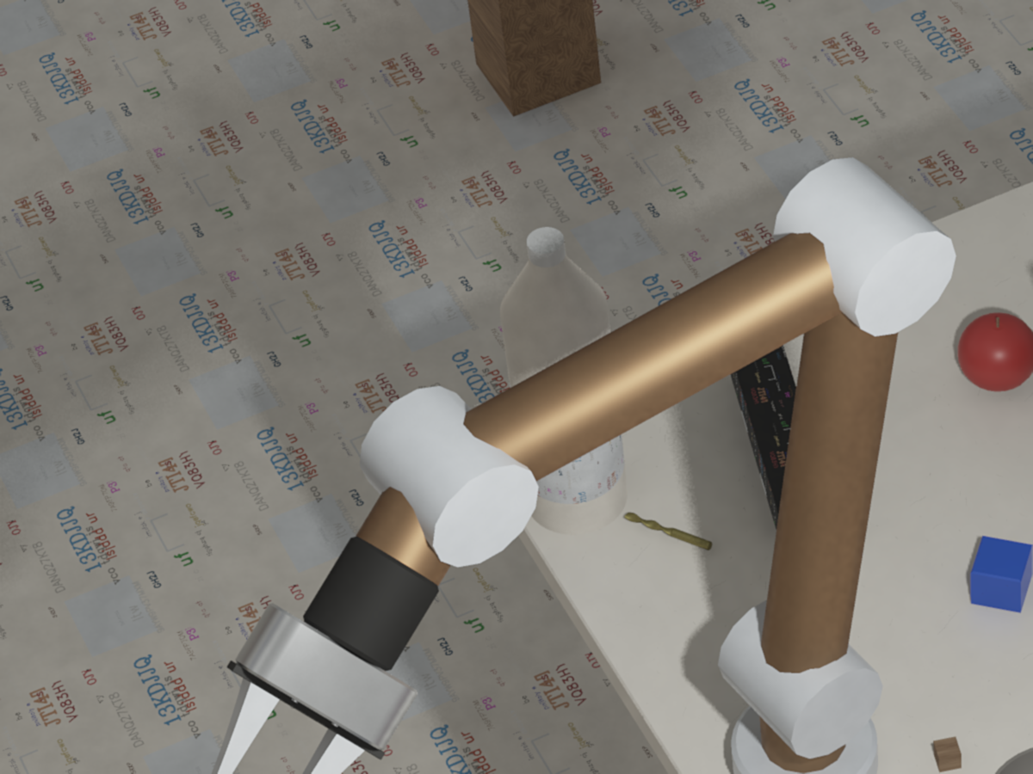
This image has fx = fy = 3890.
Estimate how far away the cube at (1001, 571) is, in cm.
320.4
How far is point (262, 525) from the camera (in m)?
4.318
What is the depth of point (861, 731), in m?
3.094
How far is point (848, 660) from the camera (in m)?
2.992
